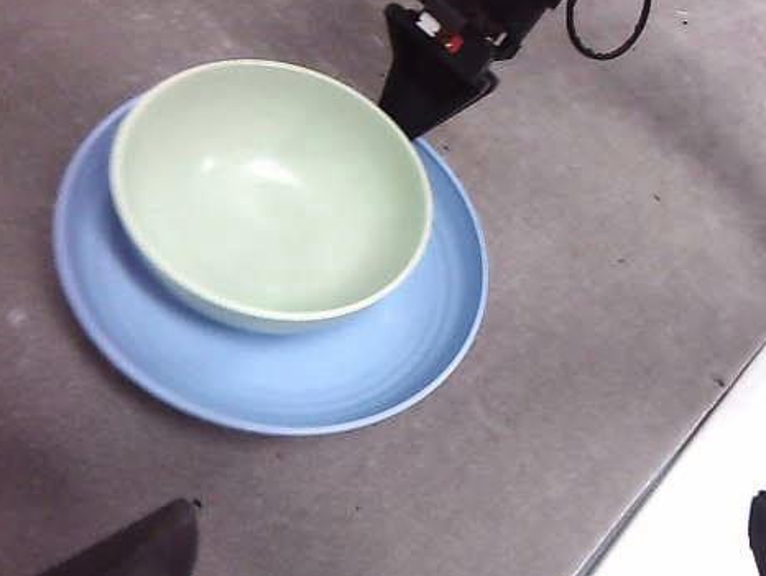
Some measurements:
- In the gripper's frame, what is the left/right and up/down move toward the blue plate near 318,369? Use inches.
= left: 3.3 / down: 3.2
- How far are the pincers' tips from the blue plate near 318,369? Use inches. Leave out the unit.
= 11.1
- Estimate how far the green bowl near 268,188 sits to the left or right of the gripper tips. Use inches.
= left: 4.7
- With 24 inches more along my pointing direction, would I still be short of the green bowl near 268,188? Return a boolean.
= false
